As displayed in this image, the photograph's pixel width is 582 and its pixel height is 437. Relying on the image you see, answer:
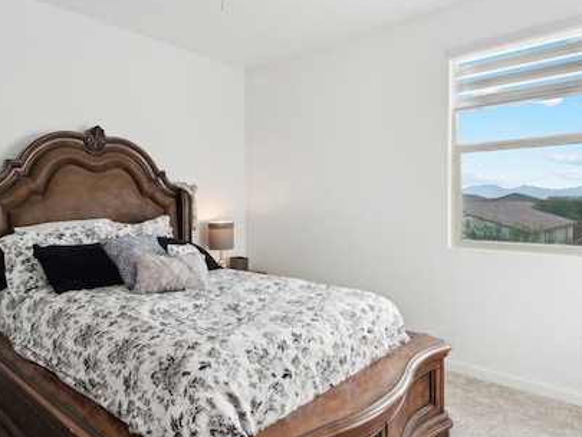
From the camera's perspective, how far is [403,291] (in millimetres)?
3564

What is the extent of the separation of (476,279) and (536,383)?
719 millimetres

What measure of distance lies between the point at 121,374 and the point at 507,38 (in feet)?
10.2

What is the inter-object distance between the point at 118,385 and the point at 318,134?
118 inches

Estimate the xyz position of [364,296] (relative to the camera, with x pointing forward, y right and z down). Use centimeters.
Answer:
(238, 38, 42)

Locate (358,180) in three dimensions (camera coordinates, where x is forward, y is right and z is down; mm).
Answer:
(3803, 564, -332)

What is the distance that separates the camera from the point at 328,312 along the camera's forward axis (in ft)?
6.79

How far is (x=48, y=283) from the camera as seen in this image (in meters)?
2.45

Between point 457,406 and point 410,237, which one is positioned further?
point 410,237

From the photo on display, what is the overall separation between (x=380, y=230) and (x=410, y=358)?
5.27ft

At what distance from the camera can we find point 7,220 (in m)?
2.66

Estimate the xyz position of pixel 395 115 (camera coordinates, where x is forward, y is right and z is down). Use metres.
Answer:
(3.57, 0.83, -0.83)

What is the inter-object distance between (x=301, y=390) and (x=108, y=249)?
156 cm

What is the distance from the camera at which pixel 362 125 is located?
3758mm

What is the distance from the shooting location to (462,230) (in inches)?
133

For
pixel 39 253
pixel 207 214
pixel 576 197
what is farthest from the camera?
pixel 207 214

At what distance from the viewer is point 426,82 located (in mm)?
3406

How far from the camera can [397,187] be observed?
3578 millimetres

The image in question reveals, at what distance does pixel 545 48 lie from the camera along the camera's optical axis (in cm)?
298

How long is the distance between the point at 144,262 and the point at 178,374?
118cm

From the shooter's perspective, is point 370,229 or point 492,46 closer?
point 492,46

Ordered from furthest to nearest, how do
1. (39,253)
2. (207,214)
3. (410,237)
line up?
(207,214), (410,237), (39,253)
